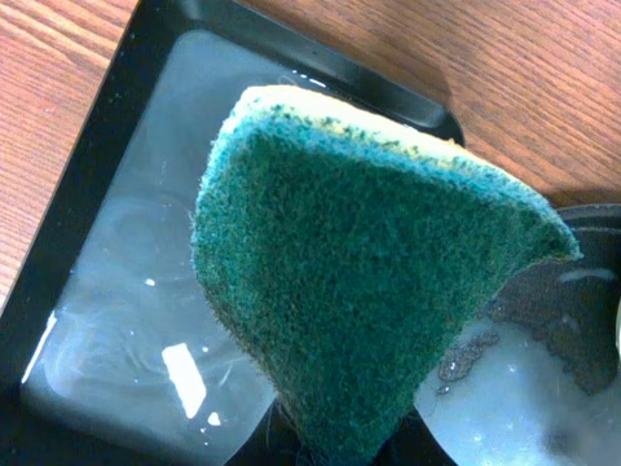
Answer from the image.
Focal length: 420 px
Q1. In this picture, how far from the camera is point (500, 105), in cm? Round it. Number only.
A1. 27

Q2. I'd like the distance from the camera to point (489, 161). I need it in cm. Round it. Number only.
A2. 27

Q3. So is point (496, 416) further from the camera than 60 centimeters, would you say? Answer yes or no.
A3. No.

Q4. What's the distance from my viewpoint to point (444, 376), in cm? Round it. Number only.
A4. 27

